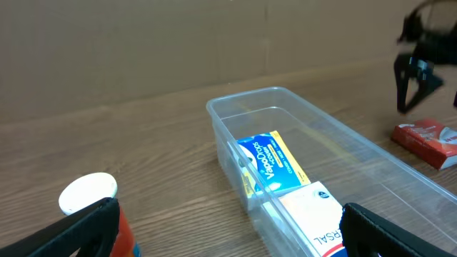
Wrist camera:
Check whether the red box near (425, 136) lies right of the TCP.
Yes
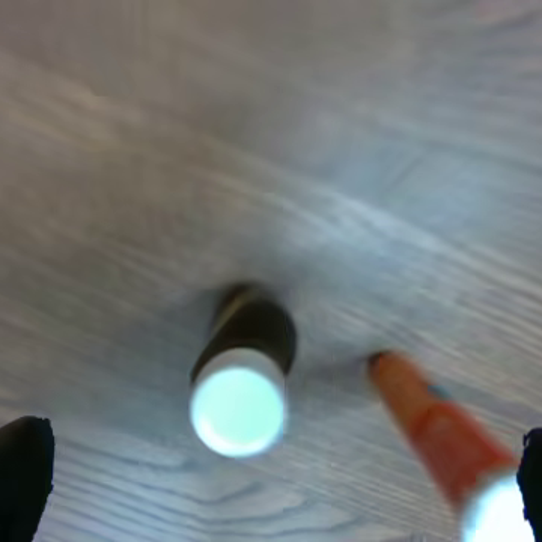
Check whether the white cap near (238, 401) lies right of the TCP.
No
